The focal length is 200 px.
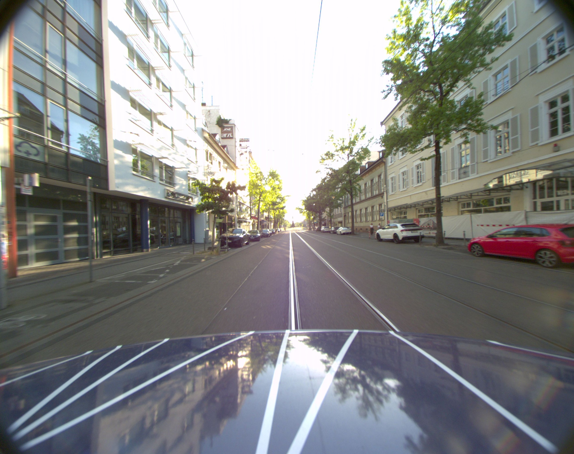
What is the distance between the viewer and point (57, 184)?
829 cm

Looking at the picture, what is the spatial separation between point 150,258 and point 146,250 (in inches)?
86.9

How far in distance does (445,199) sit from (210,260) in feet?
57.2

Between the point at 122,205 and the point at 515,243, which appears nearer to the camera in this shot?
the point at 515,243

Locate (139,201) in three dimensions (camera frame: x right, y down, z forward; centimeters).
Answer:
(-994, -188, 1344)

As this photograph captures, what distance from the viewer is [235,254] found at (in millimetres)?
13577

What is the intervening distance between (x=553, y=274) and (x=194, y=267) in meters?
13.2

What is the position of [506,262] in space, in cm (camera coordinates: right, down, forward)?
(921, 139, 851)

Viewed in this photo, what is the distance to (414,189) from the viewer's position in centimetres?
2264

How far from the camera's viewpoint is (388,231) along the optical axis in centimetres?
1765

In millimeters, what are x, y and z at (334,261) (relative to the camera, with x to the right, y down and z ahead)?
(2144, 1510, 9325)

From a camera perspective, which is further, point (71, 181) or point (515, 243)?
point (71, 181)

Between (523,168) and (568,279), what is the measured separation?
977 centimetres

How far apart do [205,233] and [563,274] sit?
23016mm

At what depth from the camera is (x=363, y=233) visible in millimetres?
37270

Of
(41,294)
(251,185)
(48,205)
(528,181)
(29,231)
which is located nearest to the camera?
(41,294)

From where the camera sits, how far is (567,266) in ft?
20.7

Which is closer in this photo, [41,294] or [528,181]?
[41,294]

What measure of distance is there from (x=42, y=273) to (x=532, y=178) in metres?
24.4

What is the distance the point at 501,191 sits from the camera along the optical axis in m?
12.2

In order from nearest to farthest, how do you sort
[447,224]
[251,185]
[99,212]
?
[99,212] < [447,224] < [251,185]

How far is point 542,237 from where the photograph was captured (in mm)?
6971

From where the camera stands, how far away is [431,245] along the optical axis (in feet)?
48.9
